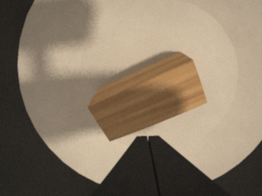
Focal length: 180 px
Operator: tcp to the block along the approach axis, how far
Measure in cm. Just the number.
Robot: 3.2
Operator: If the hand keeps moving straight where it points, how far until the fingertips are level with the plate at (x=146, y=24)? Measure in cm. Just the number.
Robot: 7.0
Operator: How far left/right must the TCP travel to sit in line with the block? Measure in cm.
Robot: 0.3 right
